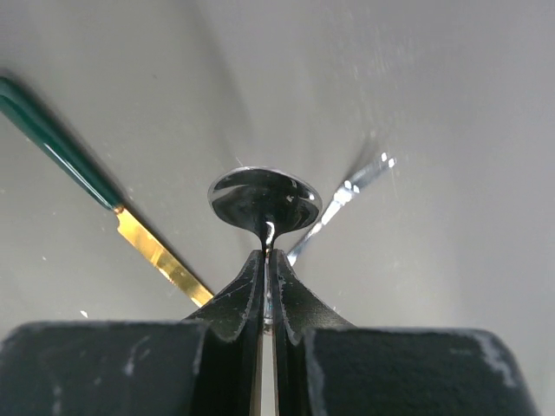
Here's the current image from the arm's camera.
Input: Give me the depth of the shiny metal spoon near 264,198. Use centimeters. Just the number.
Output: 13.8
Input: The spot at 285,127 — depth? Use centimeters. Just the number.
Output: 18.2
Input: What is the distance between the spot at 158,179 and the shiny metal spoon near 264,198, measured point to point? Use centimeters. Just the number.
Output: 8.4
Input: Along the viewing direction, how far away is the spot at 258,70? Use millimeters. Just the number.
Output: 167
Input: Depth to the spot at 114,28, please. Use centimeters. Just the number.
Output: 15.5
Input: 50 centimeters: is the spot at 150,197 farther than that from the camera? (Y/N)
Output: N
